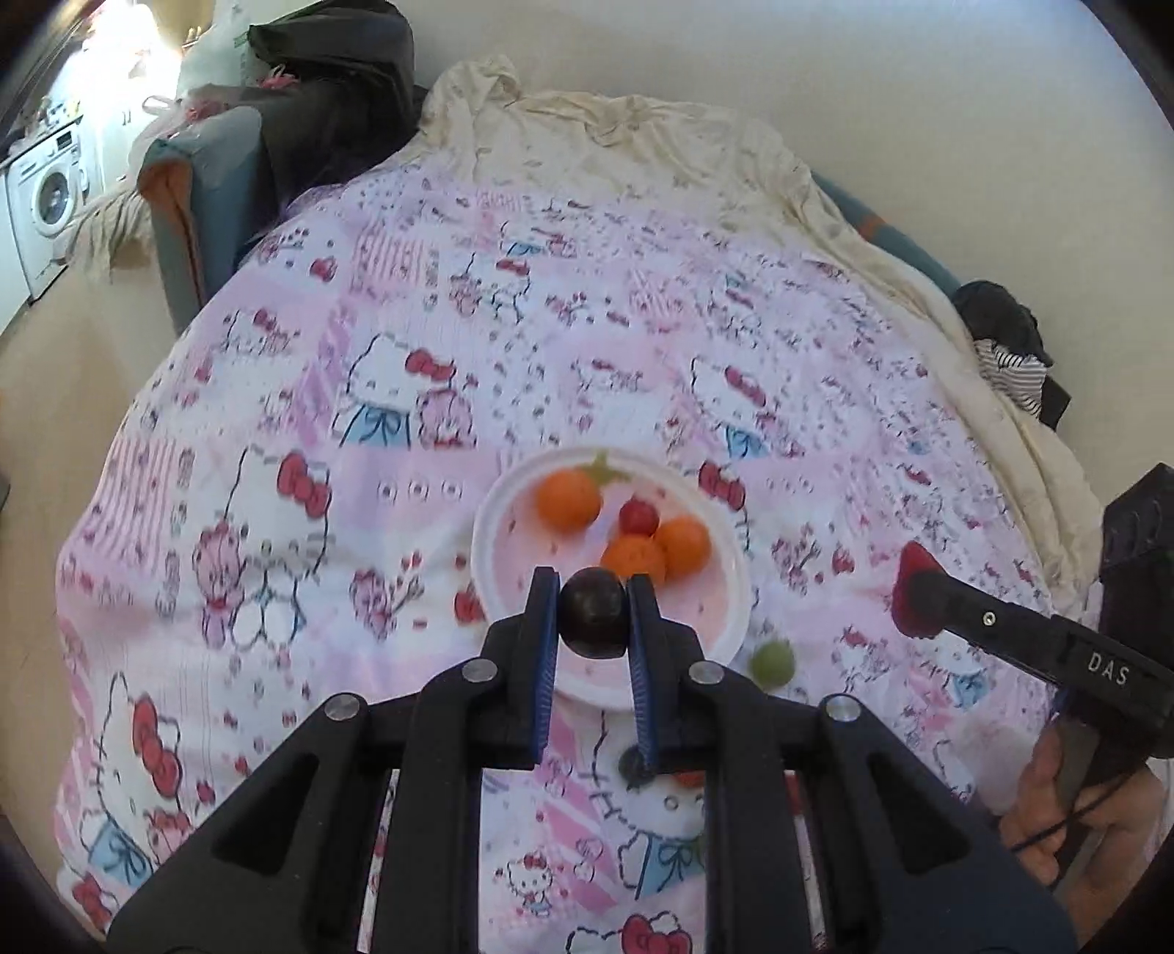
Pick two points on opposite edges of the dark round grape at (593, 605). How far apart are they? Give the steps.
Actual size ≈ 2.5 cm
Opposite edges: (593, 567), (593, 659)
Size in pixels = 659 − 567 = 92 px
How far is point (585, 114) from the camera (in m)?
1.009
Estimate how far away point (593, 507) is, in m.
0.308
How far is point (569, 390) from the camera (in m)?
0.395
